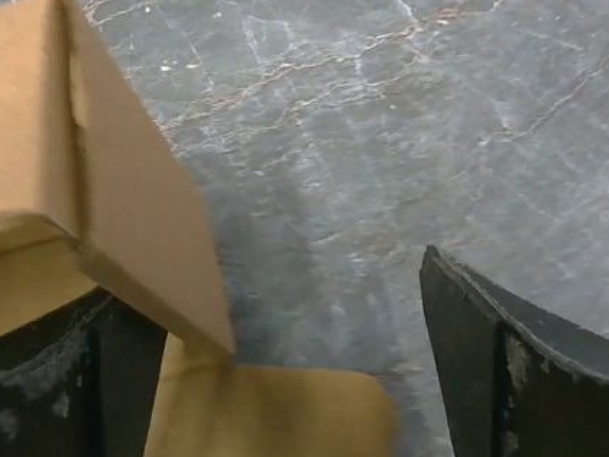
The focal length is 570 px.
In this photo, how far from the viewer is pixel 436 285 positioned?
0.461 ft

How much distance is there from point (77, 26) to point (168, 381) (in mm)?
112

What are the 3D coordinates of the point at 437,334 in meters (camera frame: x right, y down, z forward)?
(0.033, 0.026, 0.140)

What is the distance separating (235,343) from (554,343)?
0.12 metres

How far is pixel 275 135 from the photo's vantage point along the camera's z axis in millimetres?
216

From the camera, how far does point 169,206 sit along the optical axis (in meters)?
0.14

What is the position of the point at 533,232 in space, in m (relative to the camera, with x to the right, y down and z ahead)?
(0.083, 0.001, 0.204)

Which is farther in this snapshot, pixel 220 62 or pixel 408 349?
pixel 220 62

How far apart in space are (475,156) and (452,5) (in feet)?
0.25

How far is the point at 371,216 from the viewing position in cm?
20.5

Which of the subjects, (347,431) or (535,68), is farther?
(535,68)

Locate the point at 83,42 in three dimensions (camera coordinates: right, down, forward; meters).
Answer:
(-0.042, -0.035, 0.104)

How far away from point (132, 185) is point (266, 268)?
0.09 metres

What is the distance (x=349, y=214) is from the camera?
0.20 m

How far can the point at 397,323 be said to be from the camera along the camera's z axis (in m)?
0.19

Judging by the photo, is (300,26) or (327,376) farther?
(300,26)

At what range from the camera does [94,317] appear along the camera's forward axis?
100mm

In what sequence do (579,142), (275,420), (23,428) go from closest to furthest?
(23,428), (275,420), (579,142)

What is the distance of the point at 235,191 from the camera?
8.12 inches

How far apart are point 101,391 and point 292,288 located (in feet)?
0.33

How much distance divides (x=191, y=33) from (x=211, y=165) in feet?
0.21

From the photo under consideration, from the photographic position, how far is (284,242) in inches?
7.86

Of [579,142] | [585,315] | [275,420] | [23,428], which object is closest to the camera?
[23,428]
